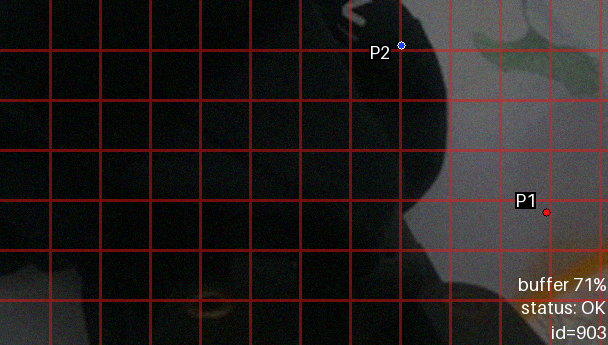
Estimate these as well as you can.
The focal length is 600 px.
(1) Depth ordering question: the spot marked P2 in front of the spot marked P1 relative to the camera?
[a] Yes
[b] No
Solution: a
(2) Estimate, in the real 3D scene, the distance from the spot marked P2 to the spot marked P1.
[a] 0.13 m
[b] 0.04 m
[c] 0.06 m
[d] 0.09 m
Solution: d
